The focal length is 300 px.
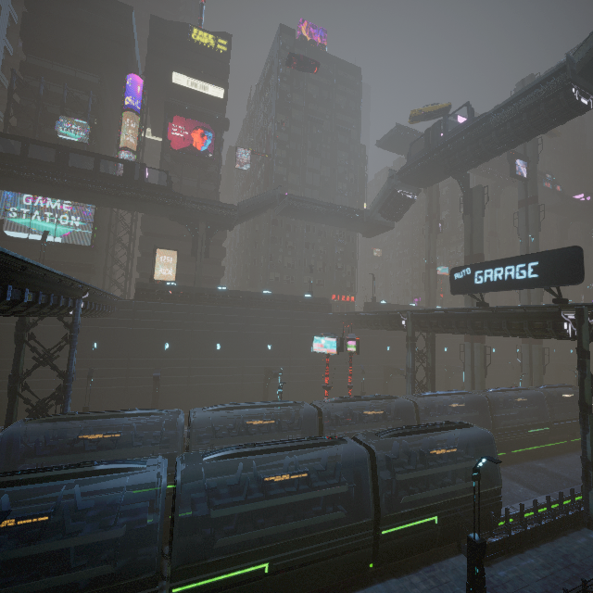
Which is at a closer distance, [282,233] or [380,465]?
[380,465]

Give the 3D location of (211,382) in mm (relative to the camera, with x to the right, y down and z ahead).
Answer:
(-9633, 9738, 33688)

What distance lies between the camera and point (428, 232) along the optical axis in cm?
5300

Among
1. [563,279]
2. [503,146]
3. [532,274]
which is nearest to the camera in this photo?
[563,279]

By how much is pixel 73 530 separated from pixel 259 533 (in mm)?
6007

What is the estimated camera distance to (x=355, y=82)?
2318 inches

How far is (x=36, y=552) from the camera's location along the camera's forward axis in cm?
852

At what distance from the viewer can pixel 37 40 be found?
3844 centimetres

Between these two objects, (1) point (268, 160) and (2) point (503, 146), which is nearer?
(2) point (503, 146)

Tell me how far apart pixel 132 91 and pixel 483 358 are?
63122mm

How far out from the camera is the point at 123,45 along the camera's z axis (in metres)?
43.5

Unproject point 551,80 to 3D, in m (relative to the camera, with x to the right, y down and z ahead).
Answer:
(19.71, -16.70, 22.89)

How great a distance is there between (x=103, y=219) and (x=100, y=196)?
11362 millimetres

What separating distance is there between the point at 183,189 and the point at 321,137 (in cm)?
2599

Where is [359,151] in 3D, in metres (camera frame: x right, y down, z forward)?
(12.45, -28.44, 58.16)

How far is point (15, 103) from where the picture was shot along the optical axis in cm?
3706

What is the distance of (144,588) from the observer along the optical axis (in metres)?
9.29

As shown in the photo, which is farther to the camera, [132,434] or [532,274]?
[532,274]

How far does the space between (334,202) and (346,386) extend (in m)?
32.0

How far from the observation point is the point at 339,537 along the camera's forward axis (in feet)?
39.3

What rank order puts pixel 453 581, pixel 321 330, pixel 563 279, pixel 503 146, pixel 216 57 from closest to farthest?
pixel 453 581 → pixel 563 279 → pixel 503 146 → pixel 321 330 → pixel 216 57

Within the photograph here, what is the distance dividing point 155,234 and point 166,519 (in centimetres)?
3702

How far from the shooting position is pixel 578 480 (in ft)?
77.7
